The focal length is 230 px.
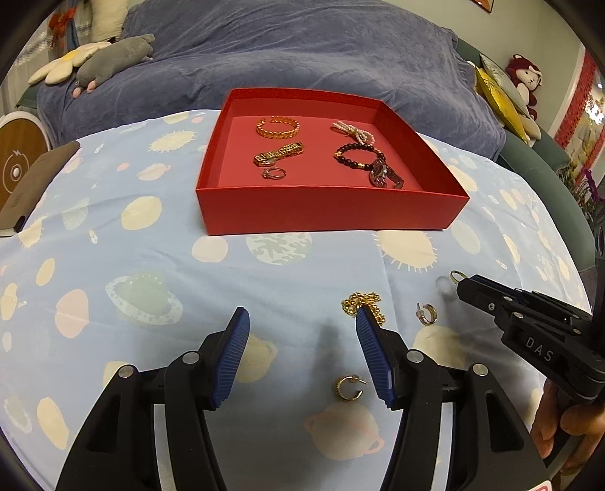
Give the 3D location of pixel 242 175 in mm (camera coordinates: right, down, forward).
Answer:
(-62, -80, 224)

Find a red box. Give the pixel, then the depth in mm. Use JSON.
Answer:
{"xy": [329, 215], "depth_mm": 180}

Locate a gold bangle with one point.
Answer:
(278, 127)

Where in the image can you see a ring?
(274, 174)

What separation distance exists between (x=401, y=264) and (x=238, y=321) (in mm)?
145

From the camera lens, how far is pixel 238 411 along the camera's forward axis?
0.11 m

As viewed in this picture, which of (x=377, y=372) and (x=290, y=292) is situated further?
(x=290, y=292)

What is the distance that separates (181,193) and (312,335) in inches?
6.92

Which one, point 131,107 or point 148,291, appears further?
point 131,107

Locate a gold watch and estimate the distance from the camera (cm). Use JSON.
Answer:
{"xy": [278, 154], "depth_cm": 24.7}

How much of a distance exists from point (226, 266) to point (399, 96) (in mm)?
869

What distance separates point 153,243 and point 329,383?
0.17 m

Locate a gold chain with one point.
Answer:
(363,302)

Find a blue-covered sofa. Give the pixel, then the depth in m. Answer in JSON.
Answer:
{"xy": [303, 53], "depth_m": 0.705}

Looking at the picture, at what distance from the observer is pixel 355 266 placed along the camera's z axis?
0.18 m

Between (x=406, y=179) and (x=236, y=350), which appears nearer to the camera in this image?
(x=236, y=350)

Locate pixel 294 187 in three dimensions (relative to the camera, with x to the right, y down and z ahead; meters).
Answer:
(-0.006, -0.044, 0.150)

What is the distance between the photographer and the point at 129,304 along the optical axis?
0.13 m

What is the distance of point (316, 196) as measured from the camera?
161mm

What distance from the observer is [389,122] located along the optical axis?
30.0cm

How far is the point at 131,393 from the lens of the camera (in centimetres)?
5.0

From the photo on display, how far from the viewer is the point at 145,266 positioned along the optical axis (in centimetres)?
15.2

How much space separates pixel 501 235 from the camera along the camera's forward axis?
0.24 metres
